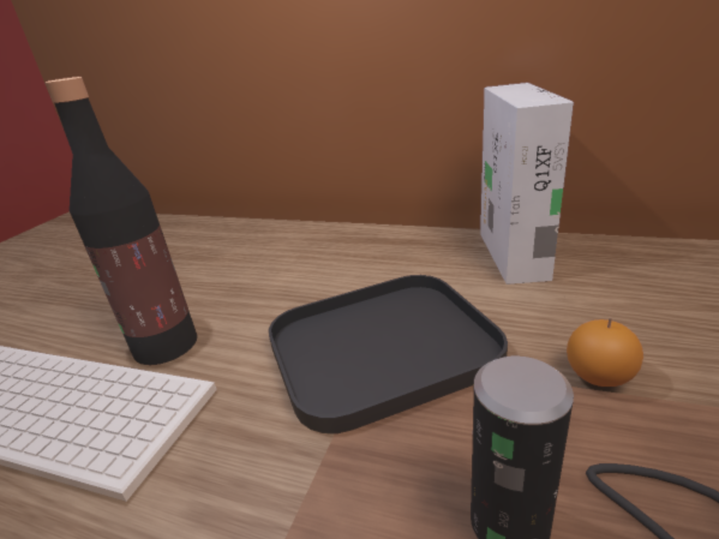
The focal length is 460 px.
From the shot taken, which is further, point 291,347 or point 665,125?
point 665,125

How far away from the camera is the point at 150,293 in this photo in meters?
0.49

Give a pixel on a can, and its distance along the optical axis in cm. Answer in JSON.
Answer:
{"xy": [517, 454], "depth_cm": 25.0}

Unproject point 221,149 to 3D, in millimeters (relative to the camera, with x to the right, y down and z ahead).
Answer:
(-279, -243, 931)

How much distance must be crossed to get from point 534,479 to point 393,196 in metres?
0.65

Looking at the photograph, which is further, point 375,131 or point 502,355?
point 375,131

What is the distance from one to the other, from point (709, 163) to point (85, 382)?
85.1cm

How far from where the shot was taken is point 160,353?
520 millimetres

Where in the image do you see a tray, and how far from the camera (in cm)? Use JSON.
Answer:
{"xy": [381, 351], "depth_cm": 50.1}

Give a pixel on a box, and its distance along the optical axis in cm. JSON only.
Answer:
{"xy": [523, 178], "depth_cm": 53.1}

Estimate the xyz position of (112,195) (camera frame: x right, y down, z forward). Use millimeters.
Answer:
(-237, -71, 441)

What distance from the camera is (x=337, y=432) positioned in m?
0.41

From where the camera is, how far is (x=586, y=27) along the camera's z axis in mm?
632

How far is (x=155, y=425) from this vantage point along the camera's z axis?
0.42 metres

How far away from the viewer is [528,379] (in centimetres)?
25.9

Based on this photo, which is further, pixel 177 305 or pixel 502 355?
pixel 177 305

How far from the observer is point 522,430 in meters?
0.24

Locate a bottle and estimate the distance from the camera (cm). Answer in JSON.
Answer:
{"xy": [123, 235], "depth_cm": 45.4}

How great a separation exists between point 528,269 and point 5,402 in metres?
0.61

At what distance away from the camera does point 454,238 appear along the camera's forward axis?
73.5cm

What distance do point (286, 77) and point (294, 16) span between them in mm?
97
